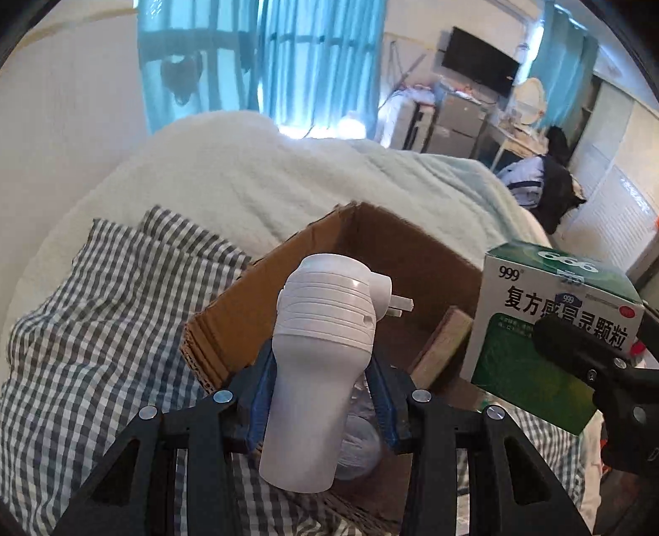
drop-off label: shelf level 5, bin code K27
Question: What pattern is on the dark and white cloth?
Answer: Checked gingham

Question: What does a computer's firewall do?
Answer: It filters network traffic to block unwanted connections.

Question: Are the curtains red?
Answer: No, the curtains are blue.

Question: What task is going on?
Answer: A gripper seems to be moving a white plastic item into or out of a cardboard box.

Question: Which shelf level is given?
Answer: The shelf level given is 5.

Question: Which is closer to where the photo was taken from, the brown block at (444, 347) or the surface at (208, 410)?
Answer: The surface at (208, 410)

